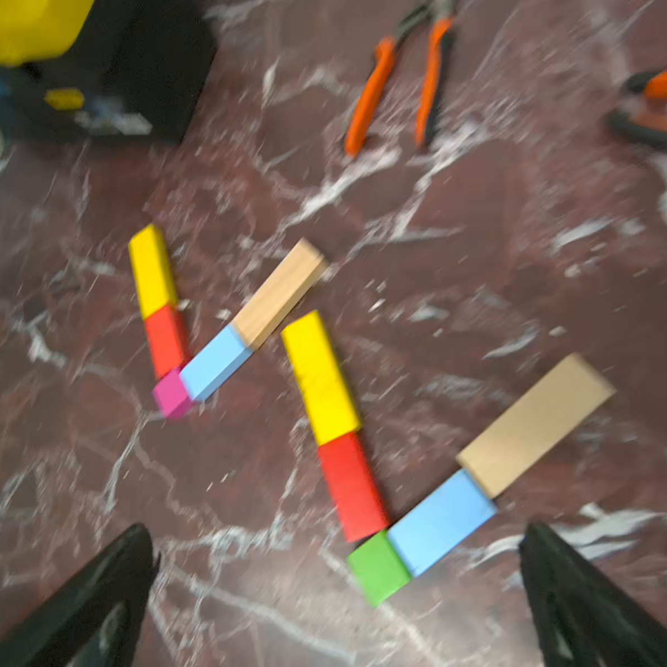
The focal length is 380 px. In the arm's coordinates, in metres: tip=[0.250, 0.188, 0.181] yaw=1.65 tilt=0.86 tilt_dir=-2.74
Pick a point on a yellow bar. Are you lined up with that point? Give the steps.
Yellow bar: at (327, 397)
Spot straight below the gripper: (421, 498)
Offset right in the picture ~ -0.063 m
Offset up in the picture ~ 0.062 m
Picture right, in the arm's axes = (cos(yaw), sin(yaw)) = (cos(1.65), sin(1.65)) = (-0.079, 0.997)
Picture up, in the arm's axes = (-sin(yaw), cos(yaw)) = (-0.997, -0.079)
Move = offset right * picture right + offset up * picture up = -0.063 * (-0.079, 0.997) + 0.062 * (-0.997, -0.079) = (-0.057, -0.068) m
New position = tip + move = (0.250, 0.188) + (-0.057, -0.068) = (0.193, 0.120) m
Distance to move = sqrt((-0.057)**2 + (-0.068)**2) = 0.089 m
Lined up (within 0.02 m)? 0.089 >= 0.02, so no
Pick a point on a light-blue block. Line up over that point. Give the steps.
Light-blue block: at (456, 508)
Spot straight below the gripper: (421, 498)
Offset right in the picture ~ 0.021 m
Offset up in the picture ~ -0.005 m
Picture right, in the arm's axes = (cos(yaw), sin(yaw)) = (cos(1.65), sin(1.65)) = (-0.079, 0.997)
Picture up, in the arm's axes = (-sin(yaw), cos(yaw)) = (-0.997, -0.079)
Move = offset right * picture right + offset up * picture up = 0.021 * (-0.079, 0.997) + (-0.005) * (-0.997, -0.079) = (0.003, 0.021) m
New position = tip + move = (0.250, 0.188) + (0.003, 0.021) = (0.253, 0.209) m
Distance to move = sqrt(0.003**2 + 0.021**2) = 0.021 m
Lined up before moving (within 0.02 m)? 0.021 >= 0.02, so no
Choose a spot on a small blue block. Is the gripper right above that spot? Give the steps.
Small blue block: at (227, 353)
Spot straight below the gripper: (421, 498)
Offset right in the picture ~ -0.153 m
Offset up in the picture ~ 0.100 m
Picture right, in the arm's axes = (cos(yaw), sin(yaw)) = (cos(1.65), sin(1.65)) = (-0.079, 0.997)
Picture up, in the arm's axes = (-sin(yaw), cos(yaw)) = (-0.997, -0.079)
Move = offset right * picture right + offset up * picture up = -0.153 * (-0.079, 0.997) + 0.100 * (-0.997, -0.079) = (-0.088, -0.160) m
New position = tip + move = (0.250, 0.188) + (-0.088, -0.160) = (0.162, 0.028) m
Distance to move = sqrt((-0.088)**2 + (-0.160)**2) = 0.183 m
Lined up (within 0.02 m)? 0.183 >= 0.02, so no
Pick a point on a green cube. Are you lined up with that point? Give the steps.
Green cube: at (378, 568)
Spot straight below the gripper: (421, 498)
Offset right in the picture ~ -0.029 m
Offset up in the picture ~ -0.038 m
Picture right, in the arm's axes = (cos(yaw), sin(yaw)) = (cos(1.65), sin(1.65)) = (-0.079, 0.997)
Picture up, in the arm's axes = (-sin(yaw), cos(yaw)) = (-0.997, -0.079)
Move = offset right * picture right + offset up * picture up = -0.029 * (-0.079, 0.997) + (-0.038) * (-0.997, -0.079) = (0.040, -0.026) m
New position = tip + move = (0.250, 0.188) + (0.040, -0.026) = (0.290, 0.162) m
Distance to move = sqrt(0.040**2 + (-0.026)**2) = 0.048 m
Lined up (within 0.02 m)? 0.048 >= 0.02, so no
